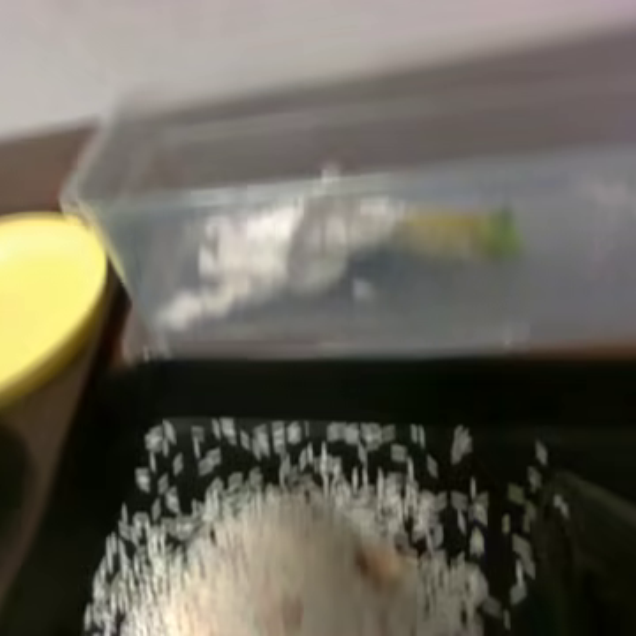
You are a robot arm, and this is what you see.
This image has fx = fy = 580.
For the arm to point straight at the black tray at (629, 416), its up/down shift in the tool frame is 63mm down.
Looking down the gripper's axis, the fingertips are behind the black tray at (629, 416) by 124mm.
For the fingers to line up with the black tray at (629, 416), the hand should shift 158mm right.
